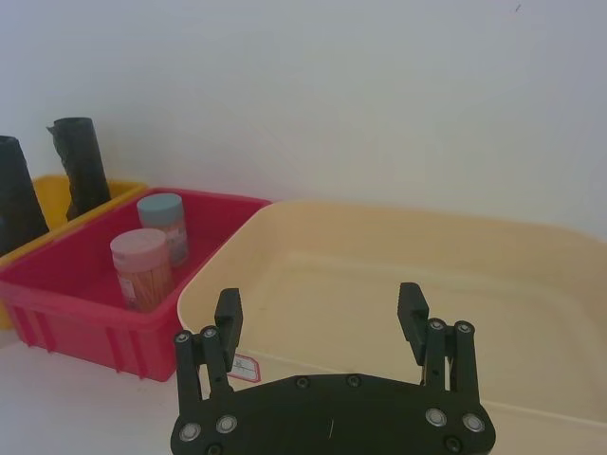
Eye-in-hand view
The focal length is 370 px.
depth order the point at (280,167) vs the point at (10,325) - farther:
The point at (280,167).
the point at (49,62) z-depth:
19.3 in.
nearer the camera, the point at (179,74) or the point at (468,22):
The point at (468,22).
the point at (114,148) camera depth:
20.8 in.
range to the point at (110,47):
18.0 in.
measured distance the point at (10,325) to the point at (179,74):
12.6 in.
